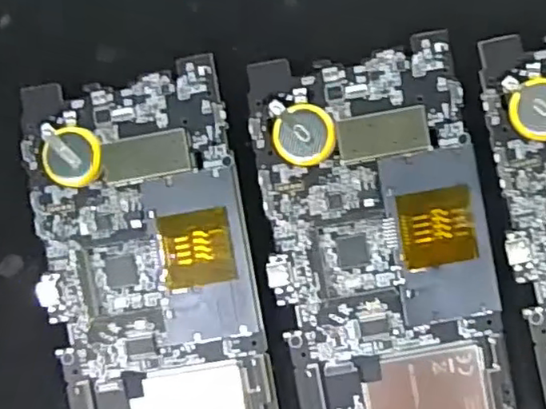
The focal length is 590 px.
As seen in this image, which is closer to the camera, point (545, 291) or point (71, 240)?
point (545, 291)

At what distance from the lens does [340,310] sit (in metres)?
0.20

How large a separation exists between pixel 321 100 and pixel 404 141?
0.104 ft

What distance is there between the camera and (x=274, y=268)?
206mm

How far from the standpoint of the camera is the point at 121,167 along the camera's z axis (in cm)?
22.0

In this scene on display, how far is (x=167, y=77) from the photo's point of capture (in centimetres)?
22.0

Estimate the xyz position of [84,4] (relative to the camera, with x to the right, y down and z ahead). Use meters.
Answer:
(-0.064, -0.070, 0.235)

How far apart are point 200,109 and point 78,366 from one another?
0.327 ft

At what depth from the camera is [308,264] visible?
204 mm

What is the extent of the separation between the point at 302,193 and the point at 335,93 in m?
0.04

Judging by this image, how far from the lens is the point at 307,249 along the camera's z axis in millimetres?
204

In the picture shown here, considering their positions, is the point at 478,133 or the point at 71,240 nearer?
the point at 478,133

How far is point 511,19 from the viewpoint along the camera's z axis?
205 mm

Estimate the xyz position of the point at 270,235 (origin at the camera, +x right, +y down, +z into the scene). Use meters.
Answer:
(0.000, 0.011, 0.207)

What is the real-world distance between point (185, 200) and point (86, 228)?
0.125ft

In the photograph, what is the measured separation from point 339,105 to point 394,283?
0.06 m

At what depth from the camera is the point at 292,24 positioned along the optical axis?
22.0 centimetres

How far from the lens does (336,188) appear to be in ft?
0.67

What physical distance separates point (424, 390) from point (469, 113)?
0.10 meters

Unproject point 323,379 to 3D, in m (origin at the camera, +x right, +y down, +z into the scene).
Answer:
(0.017, 0.060, 0.200)
